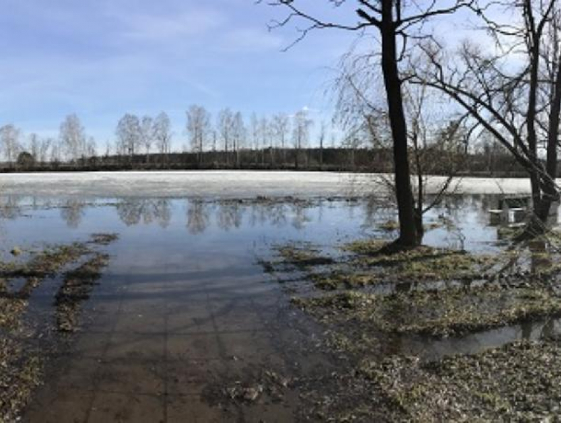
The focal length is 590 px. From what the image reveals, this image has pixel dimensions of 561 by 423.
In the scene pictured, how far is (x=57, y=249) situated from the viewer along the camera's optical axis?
13602 mm

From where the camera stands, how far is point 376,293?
930cm

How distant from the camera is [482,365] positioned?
6020mm

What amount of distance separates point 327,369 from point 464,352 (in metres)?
1.64

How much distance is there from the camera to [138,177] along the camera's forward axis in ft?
180

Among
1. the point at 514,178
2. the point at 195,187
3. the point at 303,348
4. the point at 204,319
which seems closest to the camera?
the point at 303,348

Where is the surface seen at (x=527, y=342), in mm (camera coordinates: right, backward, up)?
(2800, -6734, -1484)

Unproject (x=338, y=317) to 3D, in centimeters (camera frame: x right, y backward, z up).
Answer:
(77, -795, -142)

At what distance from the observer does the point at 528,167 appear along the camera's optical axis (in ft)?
21.2

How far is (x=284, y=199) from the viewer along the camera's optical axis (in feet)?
105

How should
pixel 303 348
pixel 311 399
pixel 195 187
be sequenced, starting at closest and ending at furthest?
pixel 311 399 < pixel 303 348 < pixel 195 187

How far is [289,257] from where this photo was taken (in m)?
12.7

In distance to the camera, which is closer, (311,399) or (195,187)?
(311,399)

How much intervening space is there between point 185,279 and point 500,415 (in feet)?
21.7

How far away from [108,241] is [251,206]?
475 inches

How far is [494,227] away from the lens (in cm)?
1956

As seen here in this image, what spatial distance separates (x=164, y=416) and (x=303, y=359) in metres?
1.80

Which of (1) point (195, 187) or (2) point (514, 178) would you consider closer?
(1) point (195, 187)

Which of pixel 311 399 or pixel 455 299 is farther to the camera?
pixel 455 299

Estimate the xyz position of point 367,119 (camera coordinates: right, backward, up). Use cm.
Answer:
(239, -1623, 253)

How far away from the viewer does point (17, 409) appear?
5.05m

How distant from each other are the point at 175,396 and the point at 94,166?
77.0 metres

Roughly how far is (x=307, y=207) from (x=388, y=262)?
15.4m
